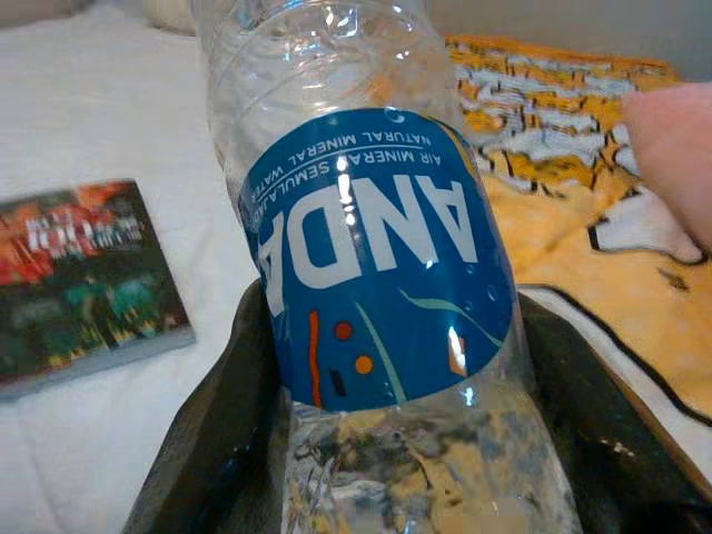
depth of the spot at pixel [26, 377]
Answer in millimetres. Roughly 260 millimetres.
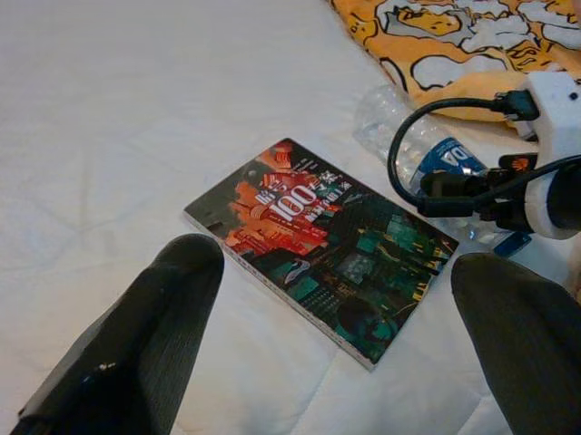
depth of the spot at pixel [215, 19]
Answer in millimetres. Roughly 645 millimetres.
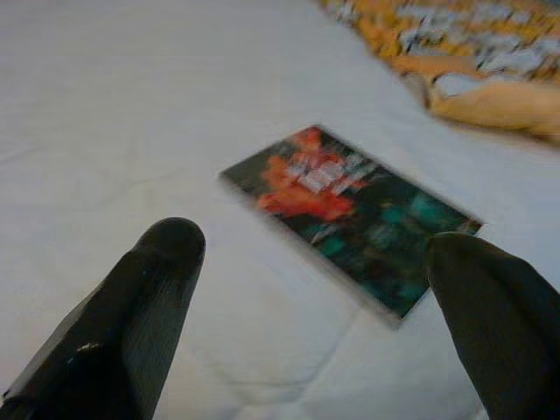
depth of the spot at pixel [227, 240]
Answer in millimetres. Roughly 296 millimetres.
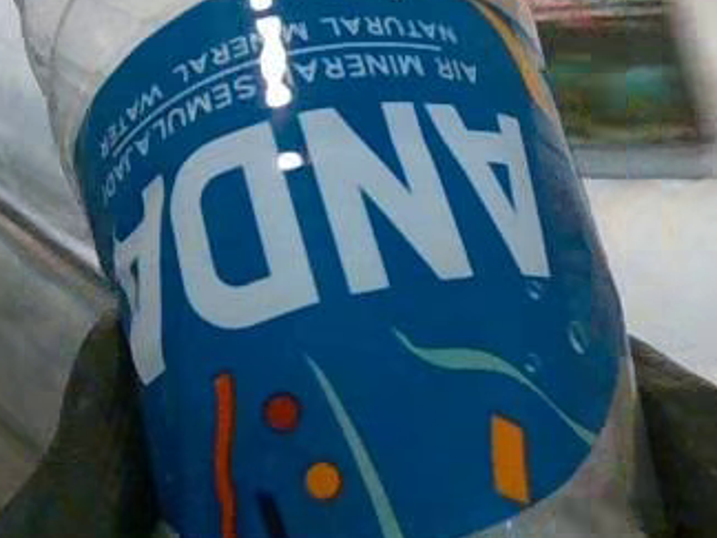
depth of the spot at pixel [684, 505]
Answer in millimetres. Roughly 72 millimetres.
